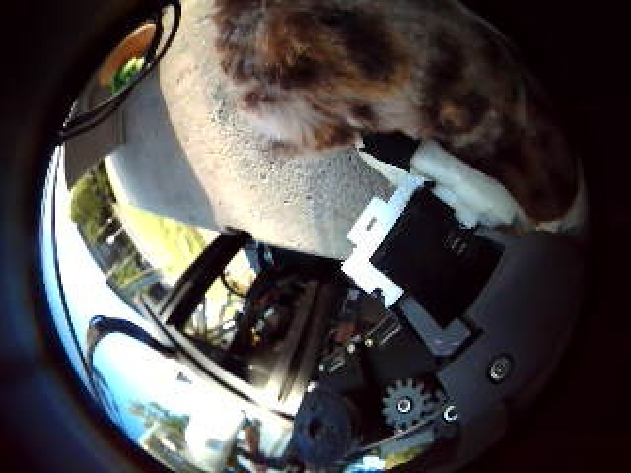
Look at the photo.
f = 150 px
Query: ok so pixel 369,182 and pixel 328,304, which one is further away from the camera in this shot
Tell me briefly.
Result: I'd go with pixel 328,304.
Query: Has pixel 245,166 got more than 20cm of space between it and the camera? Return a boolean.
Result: False
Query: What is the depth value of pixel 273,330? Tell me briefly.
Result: Pixel 273,330 sits about 37.1cm away.
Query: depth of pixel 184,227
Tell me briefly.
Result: The depth is 137.8cm.
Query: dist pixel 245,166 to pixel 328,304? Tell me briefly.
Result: About 20.6cm.
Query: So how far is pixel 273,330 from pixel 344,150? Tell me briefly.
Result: About 45.8cm, straight-line.
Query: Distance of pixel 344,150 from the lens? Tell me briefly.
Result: Its depth is about 7.5cm.
